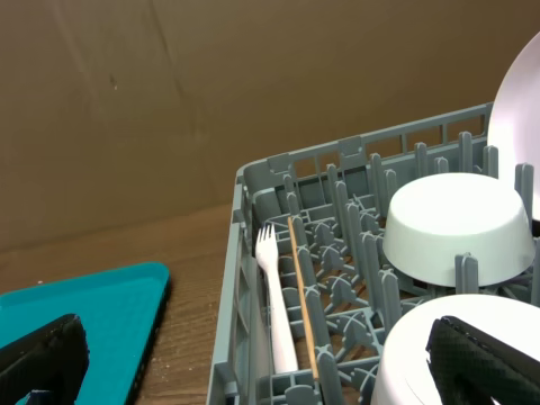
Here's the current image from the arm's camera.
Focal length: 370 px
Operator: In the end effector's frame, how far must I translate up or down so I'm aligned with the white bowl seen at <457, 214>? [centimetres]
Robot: down: 5.5
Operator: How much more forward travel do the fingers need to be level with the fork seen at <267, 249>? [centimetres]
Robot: 23.9
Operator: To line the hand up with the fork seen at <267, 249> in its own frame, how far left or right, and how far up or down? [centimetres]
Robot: right: 0.8 and down: 12.3
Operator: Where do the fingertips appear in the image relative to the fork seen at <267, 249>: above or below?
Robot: below
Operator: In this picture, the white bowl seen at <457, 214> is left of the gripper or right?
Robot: right
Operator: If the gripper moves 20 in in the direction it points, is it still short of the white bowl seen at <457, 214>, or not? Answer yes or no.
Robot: no
